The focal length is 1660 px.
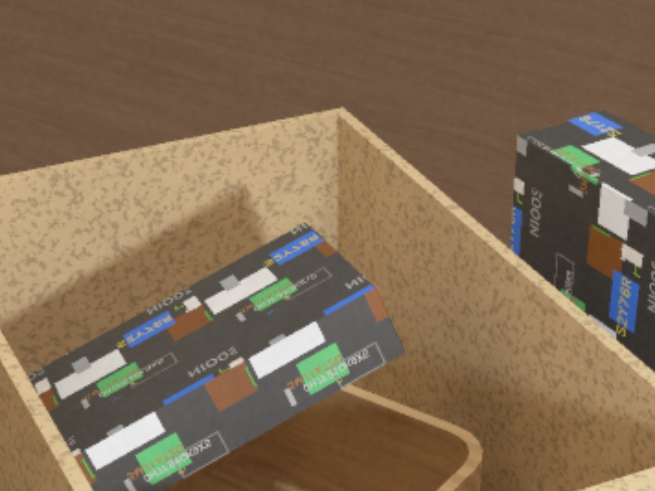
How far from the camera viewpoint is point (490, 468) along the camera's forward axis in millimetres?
891

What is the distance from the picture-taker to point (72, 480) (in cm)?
66.6

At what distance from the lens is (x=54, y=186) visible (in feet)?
3.004

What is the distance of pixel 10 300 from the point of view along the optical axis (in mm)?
935

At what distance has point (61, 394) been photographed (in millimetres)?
807

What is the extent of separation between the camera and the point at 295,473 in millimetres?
933

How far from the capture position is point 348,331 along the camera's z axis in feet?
2.542

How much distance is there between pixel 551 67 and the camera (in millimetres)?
1471
